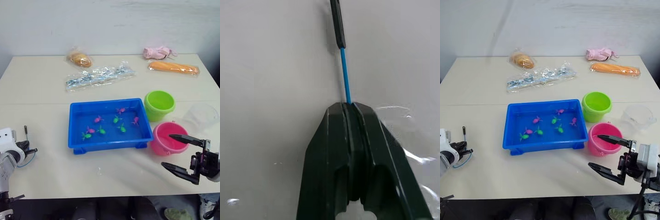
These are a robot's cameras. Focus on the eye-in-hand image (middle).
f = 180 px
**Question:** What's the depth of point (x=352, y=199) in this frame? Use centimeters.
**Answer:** 6.4cm.

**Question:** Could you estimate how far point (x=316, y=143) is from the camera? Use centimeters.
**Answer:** 6.3cm.

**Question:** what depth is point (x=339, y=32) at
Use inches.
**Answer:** 3.9in.

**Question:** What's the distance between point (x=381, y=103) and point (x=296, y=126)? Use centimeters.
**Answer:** 4.8cm.

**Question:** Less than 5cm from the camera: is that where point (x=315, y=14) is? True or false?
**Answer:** False.

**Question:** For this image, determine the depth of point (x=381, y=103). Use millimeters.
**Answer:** 99mm.

